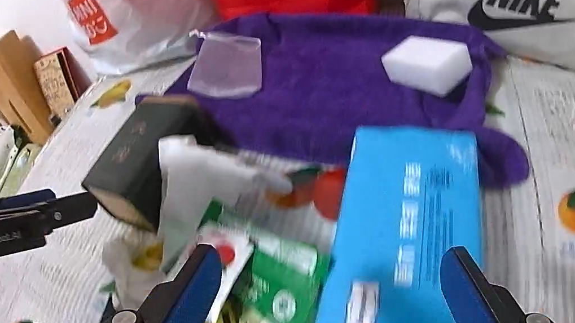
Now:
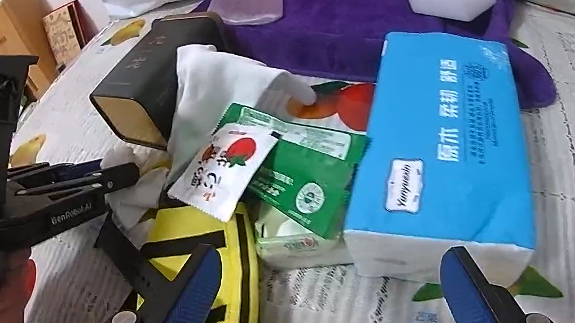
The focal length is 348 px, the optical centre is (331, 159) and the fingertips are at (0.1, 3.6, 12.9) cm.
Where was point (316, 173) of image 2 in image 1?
[288, 283]
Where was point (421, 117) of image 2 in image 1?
[382, 233]
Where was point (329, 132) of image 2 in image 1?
[299, 245]
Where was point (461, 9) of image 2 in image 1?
[436, 83]
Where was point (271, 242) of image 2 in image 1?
out of view
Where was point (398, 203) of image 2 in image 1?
out of view
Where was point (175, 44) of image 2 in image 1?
[156, 134]
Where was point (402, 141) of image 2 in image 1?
[364, 257]
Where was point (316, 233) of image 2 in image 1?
out of view
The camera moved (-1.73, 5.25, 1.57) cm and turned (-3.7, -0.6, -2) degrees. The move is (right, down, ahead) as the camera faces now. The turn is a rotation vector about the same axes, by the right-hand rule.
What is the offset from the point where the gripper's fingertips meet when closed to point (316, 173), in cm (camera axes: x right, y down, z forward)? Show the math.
Match in image 1: (288, 283)
Lens distortion: too large to triangulate
Depth by eye ≈ 18.4 cm
Right of the camera = (x - centre x) × depth / focal length = (316 - 331) × 18.4 / 348 = -0.8 cm
Down from the camera = (y - centre y) × depth / focal length = (173 - 159) × 18.4 / 348 = 0.7 cm
Offset = (right, down, depth) - fingertips = (-0.8, 0.7, 18.4) - (0.1, 3.6, 12.9) = (-0.9, -2.9, 5.5) cm
Between the fingers? no
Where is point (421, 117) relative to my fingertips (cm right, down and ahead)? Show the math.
Match in image 1: (382, 233)
Lens distortion: small
Without the rotation = (382, 233) rotated by (3.7, 0.6, 2) degrees = (383, 212)
Shift in y = 212 - 117 = 95 px
Pixels from centre = 212 - 159 = 53 px
Depth = (focal length × move down - pixels from centre × move ahead) / shift = (348 × 5.25 - 53 × 1.57) / 95 = (1827 - 83.21) / 95 = 1743.79 / 95 = 18.4 cm
Right of the camera ≈ 4.9 cm
Down from the camera ≈ -2.3 cm
Offset = (right, down, depth) - fingertips = (4.9, -2.3, 18.4) - (0.1, 3.6, 12.9) = (4.8, -5.9, 5.5) cm
Between the fingers? no
